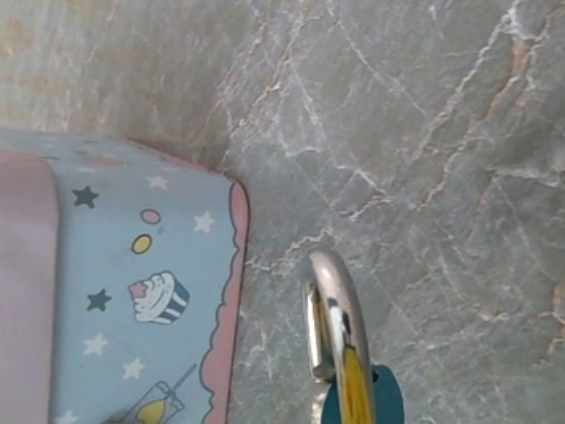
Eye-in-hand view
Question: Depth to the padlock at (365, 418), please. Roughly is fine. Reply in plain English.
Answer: 8 cm or so.

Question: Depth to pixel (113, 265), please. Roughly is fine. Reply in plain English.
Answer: 18 cm or so.

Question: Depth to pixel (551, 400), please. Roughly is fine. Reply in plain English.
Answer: 11 cm or so.

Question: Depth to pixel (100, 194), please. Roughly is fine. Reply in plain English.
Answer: 18 cm or so.

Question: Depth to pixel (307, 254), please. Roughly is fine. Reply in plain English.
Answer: 18 cm or so.

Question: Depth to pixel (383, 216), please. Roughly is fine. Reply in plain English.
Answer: 15 cm or so.

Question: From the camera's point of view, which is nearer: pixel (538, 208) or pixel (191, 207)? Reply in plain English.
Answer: Pixel (538, 208) is closer to the camera.

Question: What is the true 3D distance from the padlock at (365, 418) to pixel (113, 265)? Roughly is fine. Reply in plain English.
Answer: About 12 cm apart.

